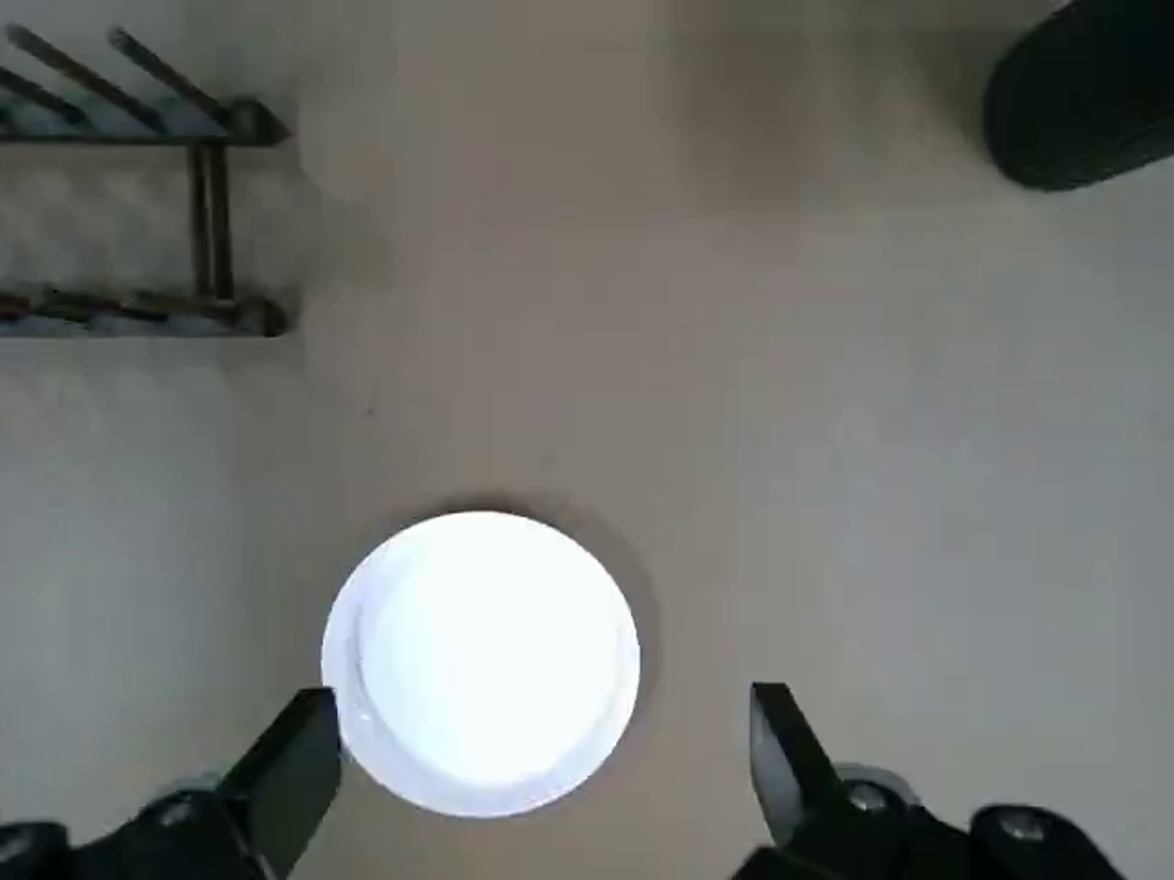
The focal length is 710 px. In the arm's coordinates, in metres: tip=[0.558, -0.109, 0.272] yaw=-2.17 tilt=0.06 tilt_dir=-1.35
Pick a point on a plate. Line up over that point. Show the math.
Plate: at (481, 664)
Where the gripper would land: (557, 503)
Gap right in the image ~ -0.047 m
Gap up in the image ~ -0.099 m
Image right, in the arm's axes = (cos(yaw), sin(yaw)) = (cos(-2.17), sin(-2.17)) = (-0.564, -0.826)
Image up, in the arm's axes = (-sin(yaw), cos(yaw)) = (0.826, -0.564)
Move = gap right * image right + gap up * image up = -0.047 * (-0.564, -0.826) + (-0.099) * (0.826, -0.564) = (-0.055, 0.095) m
New position = tip + move = (0.558, -0.109) + (-0.055, 0.095) = (0.503, -0.014) m
Length of the move = sqrt((-0.055)**2 + 0.095**2) = 0.110 m
Lined up to begin with (within 0.02 m)? 0.110 >= 0.02, so no
